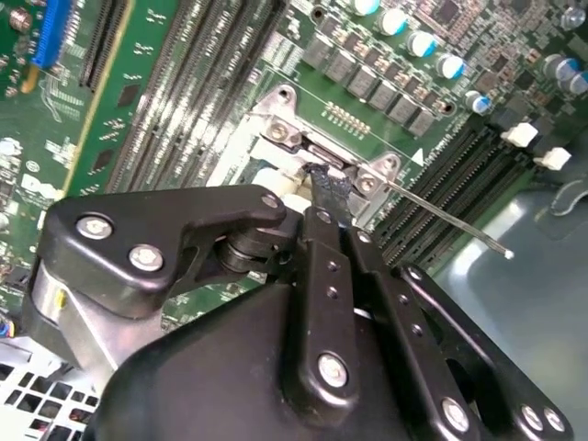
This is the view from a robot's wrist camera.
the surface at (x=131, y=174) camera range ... 16 centimeters
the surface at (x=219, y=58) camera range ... 14 centimeters
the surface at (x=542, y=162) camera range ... 15 centimeters
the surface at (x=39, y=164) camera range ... 17 centimeters
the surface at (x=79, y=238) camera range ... 7 centimeters
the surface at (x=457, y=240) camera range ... 19 centimeters
